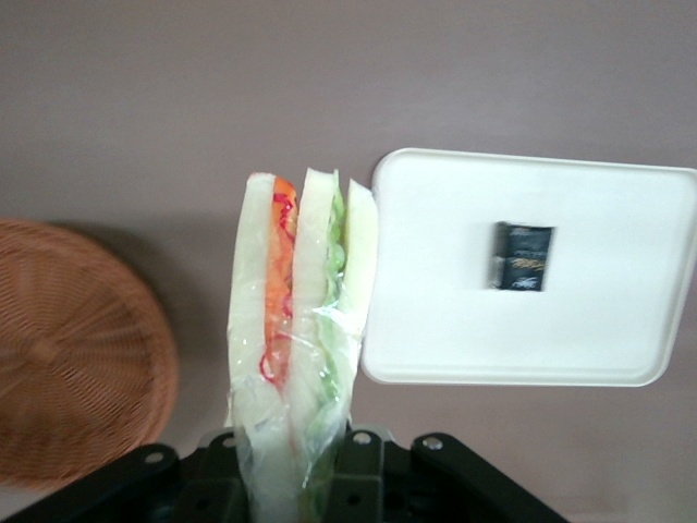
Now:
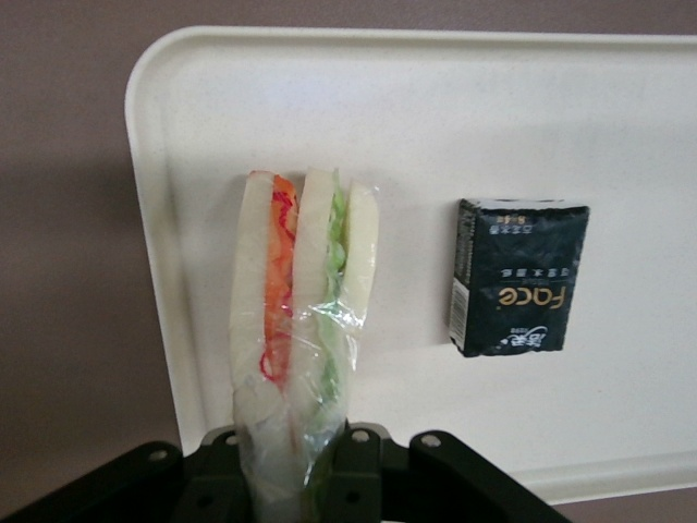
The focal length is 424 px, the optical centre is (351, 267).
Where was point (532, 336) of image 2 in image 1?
[529, 281]
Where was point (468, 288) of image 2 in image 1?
[503, 257]
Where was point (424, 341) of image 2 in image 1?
[478, 287]
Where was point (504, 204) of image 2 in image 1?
[519, 224]
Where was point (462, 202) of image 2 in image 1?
[501, 222]
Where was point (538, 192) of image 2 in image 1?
[535, 221]
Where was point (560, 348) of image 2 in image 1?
[542, 289]
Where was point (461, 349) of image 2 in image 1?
[498, 286]
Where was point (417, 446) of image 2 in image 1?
on the gripper
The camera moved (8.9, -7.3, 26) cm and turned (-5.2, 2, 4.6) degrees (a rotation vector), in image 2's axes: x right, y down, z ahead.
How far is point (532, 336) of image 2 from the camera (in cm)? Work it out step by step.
In image 1: (529, 281)
Lens distortion: small
Without the rotation = (529, 281) rotated by (5.2, -2, -4.6) degrees = (511, 229)
Shift in y = 229 − 336 = -107 px
Pixels from centre = 229 − 267 = -38 px
Depth = (focal length × move down − pixels from centre × move ahead) ÷ shift = (424 × (-7.3) − (-38) × 26) ÷ (-107) = (-3095.2 − (-988)) ÷ (-107) = -2107.2 ÷ (-107) = 19.7 cm
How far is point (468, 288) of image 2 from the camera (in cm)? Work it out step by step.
In image 1: (503, 257)
Lens distortion: small
Without the rotation = (503, 257) rotated by (5.2, -2, -4.6) degrees = (485, 207)
Shift in y = 207 − 288 = -81 px
Pixels from centre = 207 − 267 = -60 px
Depth = (focal length × move down − pixels from centre × move ahead) ÷ shift = (424 × (-7.3) − (-60) × 26) ÷ (-81) = (-3095.2 − (-1560)) ÷ (-81) = -1535.2 ÷ (-81) = 19.0 cm
